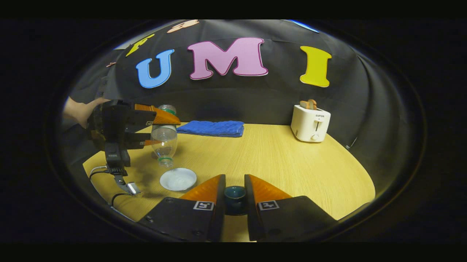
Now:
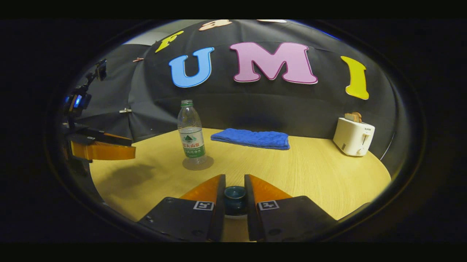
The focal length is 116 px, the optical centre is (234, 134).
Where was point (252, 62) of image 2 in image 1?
[206, 60]
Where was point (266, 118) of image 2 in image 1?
[222, 109]
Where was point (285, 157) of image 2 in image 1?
[237, 144]
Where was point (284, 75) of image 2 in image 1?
[235, 70]
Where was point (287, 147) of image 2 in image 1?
[239, 135]
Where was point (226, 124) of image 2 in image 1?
[190, 117]
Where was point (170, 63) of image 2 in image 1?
[136, 66]
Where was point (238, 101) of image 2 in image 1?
[196, 97]
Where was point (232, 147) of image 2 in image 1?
[192, 138]
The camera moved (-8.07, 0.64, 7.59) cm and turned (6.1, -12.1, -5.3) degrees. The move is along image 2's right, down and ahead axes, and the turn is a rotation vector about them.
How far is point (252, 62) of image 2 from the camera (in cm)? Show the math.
Match in image 1: (206, 60)
Lens distortion: too large to triangulate
Depth ≈ 43.6 cm
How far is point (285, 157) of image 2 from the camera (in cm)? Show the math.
Match in image 1: (237, 144)
Lens distortion: too large to triangulate
Depth ≈ 37.0 cm
